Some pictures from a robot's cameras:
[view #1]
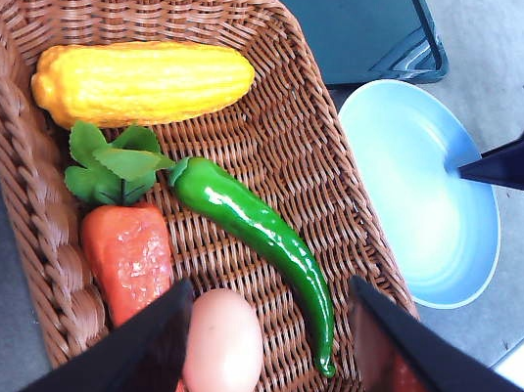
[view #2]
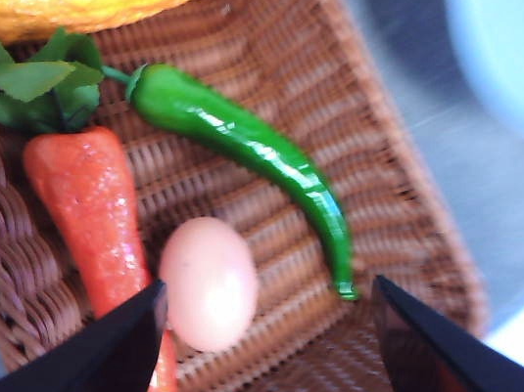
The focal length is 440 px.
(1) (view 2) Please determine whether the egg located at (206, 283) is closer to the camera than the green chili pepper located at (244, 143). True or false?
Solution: True.
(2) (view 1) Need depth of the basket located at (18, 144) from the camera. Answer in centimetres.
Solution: About 19.2 centimetres.
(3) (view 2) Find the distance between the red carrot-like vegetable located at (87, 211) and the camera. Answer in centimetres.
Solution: About 18.6 centimetres.
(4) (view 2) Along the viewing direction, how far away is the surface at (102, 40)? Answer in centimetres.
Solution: About 23.3 centimetres.
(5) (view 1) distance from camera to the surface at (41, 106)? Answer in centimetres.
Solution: About 22.7 centimetres.
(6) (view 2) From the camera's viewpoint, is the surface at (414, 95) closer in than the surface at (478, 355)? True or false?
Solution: False.
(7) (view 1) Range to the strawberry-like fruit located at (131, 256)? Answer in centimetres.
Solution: About 21.9 centimetres.
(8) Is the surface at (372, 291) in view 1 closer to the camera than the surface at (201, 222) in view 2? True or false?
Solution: True.
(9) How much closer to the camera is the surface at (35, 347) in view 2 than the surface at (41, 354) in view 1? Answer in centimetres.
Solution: 7.4 centimetres.
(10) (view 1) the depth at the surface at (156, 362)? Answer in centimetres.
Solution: About 9.5 centimetres.
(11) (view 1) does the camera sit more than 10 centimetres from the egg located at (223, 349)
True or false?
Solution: True.
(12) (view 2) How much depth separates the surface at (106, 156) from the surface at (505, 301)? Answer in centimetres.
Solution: About 12.3 centimetres.
